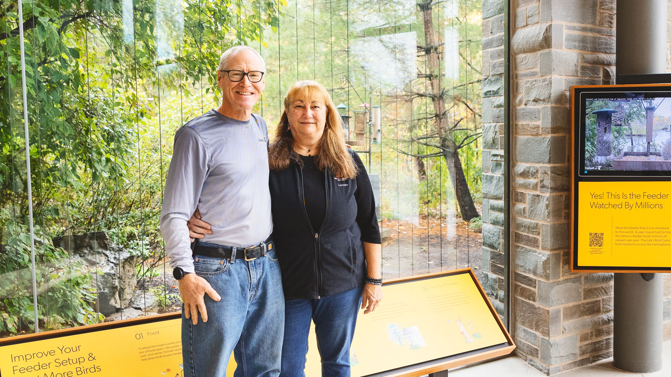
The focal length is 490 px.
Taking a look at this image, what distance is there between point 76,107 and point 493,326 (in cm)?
242

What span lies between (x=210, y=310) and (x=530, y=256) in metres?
2.09

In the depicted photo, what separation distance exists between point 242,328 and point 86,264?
2.80 ft

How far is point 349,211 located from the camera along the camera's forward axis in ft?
6.27

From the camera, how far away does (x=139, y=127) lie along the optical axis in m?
2.22

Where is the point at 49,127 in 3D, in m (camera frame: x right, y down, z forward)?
(-1.20, -0.26, 2.06)

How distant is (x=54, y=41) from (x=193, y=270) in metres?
1.21

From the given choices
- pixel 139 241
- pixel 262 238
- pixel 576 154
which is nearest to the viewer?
pixel 262 238

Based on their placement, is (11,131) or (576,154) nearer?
(11,131)

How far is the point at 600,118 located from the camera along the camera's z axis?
2.74 metres

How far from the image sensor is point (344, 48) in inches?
105

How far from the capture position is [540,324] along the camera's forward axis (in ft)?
9.68

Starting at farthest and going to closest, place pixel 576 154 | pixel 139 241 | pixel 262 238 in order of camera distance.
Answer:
pixel 576 154 > pixel 139 241 > pixel 262 238

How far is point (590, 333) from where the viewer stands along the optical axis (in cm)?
306

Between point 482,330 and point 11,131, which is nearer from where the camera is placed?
point 11,131

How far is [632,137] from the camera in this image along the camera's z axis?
274 cm

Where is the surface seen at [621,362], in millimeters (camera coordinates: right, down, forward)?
(1717, 1049, 2955)

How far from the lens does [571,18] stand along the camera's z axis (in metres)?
2.83

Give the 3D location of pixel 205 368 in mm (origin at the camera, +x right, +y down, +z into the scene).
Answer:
(-442, 611, 1669)

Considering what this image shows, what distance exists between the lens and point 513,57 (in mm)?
3033

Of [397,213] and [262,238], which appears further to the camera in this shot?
[397,213]

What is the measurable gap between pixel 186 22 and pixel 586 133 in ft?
7.20

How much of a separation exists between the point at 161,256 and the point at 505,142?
6.99 feet
